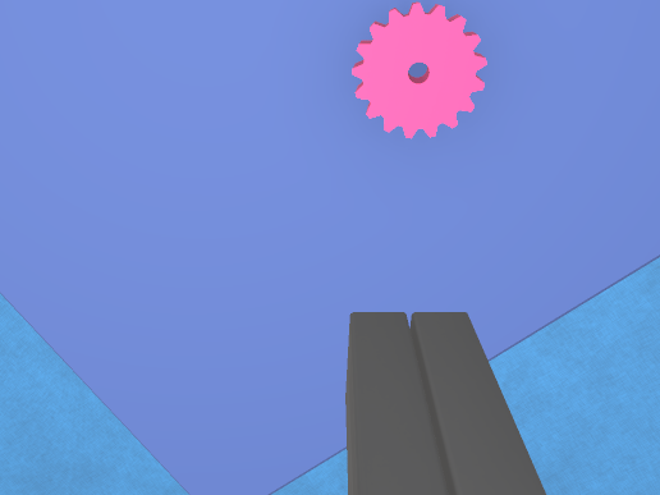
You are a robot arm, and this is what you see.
Relative to the camera, the gear at pixel (x=426, y=90) sits at a depth of twenty-eight centimetres.
Seen from the camera, pixel (x=28, y=136) lies at a depth of thirty-two centimetres.
The scene depth at pixel (x=448, y=42) is twenty-eight centimetres.
